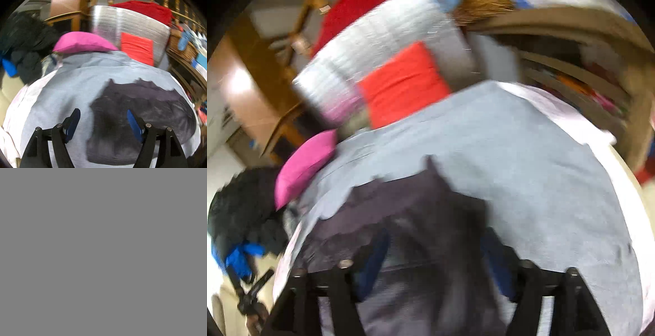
- Estimate how far from the lens the red cushion at column 137, row 47 is. Give it in centimetres. Digits only.
= 70.7
- Taking depth into account, what's the distance between the pink pillow at column 83, row 42 and the red cushion at column 137, row 47 in centimetres? Digits only.
= 59.0
- checking depth order, the silvery padded panel at column 129, row 23 or the pale grey-blue sheet at column 64, row 90 nearer the camera?
= pale grey-blue sheet
- ok so the dark purple-grey garment at column 142, row 98 and the pink pillow at column 83, row 42, which one is further away from the camera in this shot
= pink pillow
- Between the point at column 111, row 93 and the point at column 65, row 139, which is nearer the lens?
= point at column 65, row 139
- Distance of the point at column 72, row 127 from the lens in centimetres? Digits only.
= 7.1
